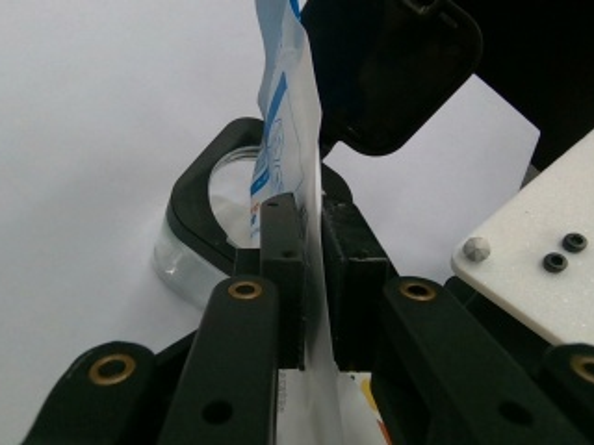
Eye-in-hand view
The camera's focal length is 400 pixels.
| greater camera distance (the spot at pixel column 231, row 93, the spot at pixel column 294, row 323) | The spot at pixel column 231, row 93 |
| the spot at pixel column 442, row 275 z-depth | 31.7 cm |
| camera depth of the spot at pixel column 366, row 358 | 8.6 cm |
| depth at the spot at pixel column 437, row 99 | 17.6 cm |
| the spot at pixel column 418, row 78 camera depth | 17.4 cm |
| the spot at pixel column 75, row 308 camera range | 20.0 cm |
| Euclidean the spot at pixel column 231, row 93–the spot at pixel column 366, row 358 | 26.3 cm |
